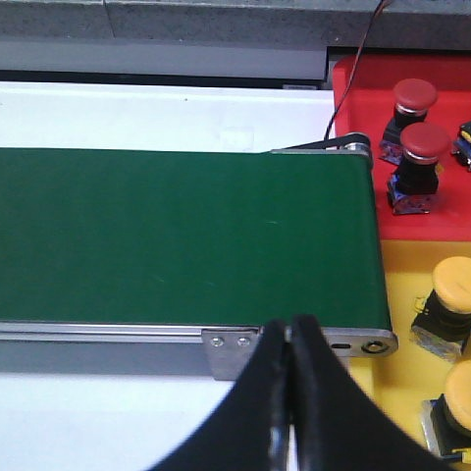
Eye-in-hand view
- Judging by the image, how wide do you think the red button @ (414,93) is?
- 35 mm
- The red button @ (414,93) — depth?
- 412 mm
